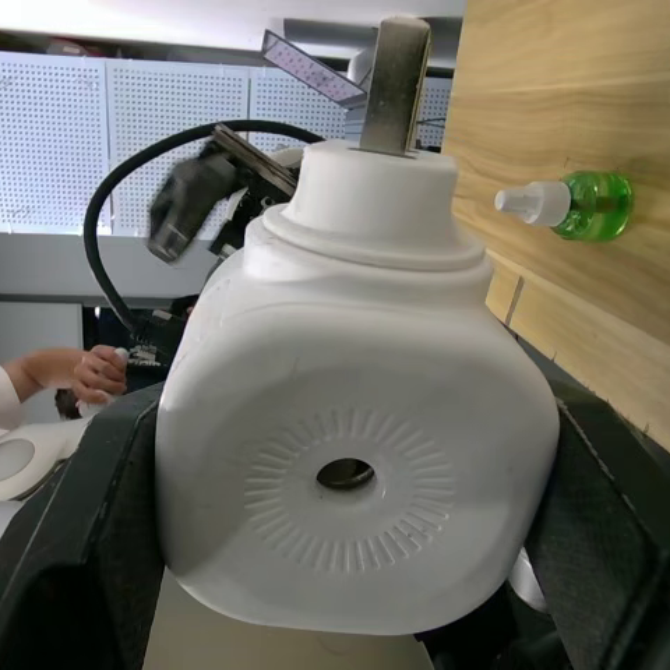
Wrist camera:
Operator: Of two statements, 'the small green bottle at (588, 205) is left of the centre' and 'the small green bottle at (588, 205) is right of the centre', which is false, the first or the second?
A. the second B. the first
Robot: B. the first
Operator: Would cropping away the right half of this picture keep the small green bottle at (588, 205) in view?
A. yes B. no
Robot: B. no
